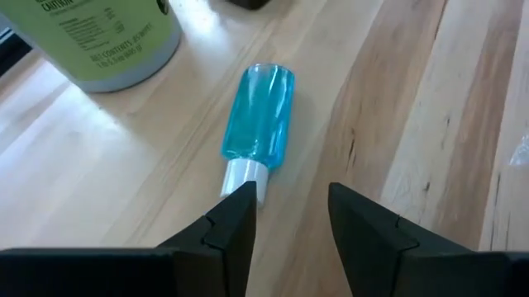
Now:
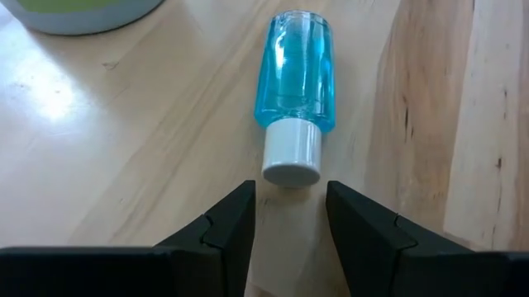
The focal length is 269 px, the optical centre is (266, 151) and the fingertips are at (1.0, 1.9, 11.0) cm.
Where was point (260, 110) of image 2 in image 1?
[225, 150]
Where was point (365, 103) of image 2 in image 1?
[318, 137]
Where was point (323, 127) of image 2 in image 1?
[271, 164]
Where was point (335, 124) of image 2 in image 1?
[282, 160]
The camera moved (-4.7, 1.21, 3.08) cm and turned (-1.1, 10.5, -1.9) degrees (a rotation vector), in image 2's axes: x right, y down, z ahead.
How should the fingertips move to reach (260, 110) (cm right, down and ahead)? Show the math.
In image 1: (225, 150)
Lens distortion: small
Without the rotation = (225, 150) rotated by (1.1, -10.5, 1.9) degrees = (173, 142)
Disparity in x = 173 − 260 = -87 px
Pixels from centre = 173 − 266 = -93 px
Depth = (focal length × move right − pixels from centre × move ahead) / disparity = (269 × (-4.7) − (-93) × 3.08) / (-87) = (-1264.3 − (-286.44)) / (-87) = -977.86 / (-87) = 11.2 cm
Right of the camera = (x − centre x) × depth / focal length = (260 − 266) × 11.2 / 269 = -0.2 cm
Down from the camera = (y − centre y) × depth / focal length = (110 − 151) × 11.2 / 269 = -1.7 cm
From the fingertips = (right, down, depth) − fingertips = (-0.2, -1.7, 11.2) − (1.0, 1.9, 11.0) = (-1.2, -3.6, 0.2) cm
Between the fingers? no
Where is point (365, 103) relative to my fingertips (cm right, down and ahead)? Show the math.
In image 1: (318, 137)
Lens distortion: small
Without the rotation = (318, 137) rotated by (1.1, -10.5, 1.9) degrees = (269, 133)
Disparity in x = 269 − 365 = -96 px
Pixels from centre = 269 − 266 = 3 px
Depth = (focal length × move right − pixels from centre × move ahead) / disparity = (269 × (-4.7) − 3 × 3.08) / (-96) = (-1264.3 − 9.24) / (-96) = -1273.54 / (-96) = 13.3 cm
Right of the camera = (x − centre x) × depth / focal length = (365 − 266) × 13.3 / 269 = 4.9 cm
Down from the camera = (y − centre y) × depth / focal length = (103 − 151) × 13.3 / 269 = -2.4 cm
From the fingertips = (right, down, depth) − fingertips = (4.9, -2.4, 13.3) − (1.0, 1.9, 11.0) = (3.9, -4.3, 2.3) cm
Between the fingers? no
